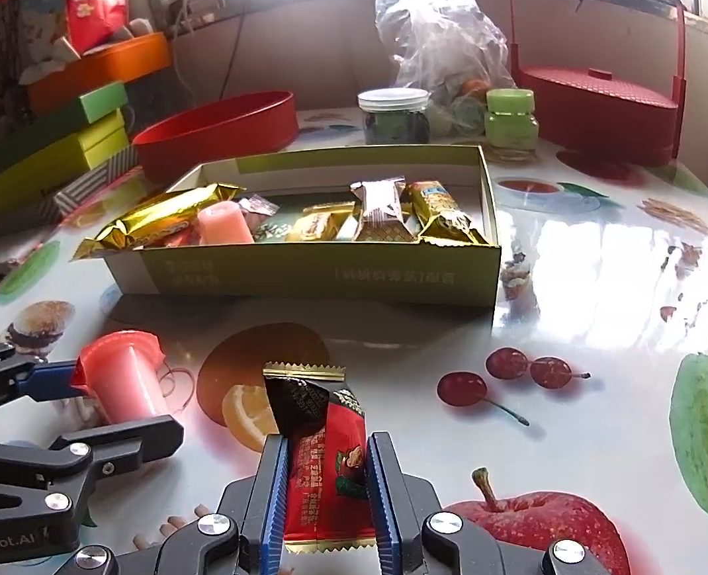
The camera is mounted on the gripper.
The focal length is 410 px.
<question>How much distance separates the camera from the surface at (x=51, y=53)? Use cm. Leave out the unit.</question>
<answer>50.2</answer>
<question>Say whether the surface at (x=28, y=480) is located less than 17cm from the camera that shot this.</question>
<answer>Yes</answer>
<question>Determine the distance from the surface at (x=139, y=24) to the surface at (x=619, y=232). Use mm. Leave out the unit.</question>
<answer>815</answer>
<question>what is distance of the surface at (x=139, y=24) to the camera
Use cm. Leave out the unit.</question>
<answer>57.7</answer>
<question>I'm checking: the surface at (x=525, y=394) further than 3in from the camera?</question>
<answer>Yes</answer>
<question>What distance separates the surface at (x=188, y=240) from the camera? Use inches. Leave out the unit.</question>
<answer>10.6</answer>
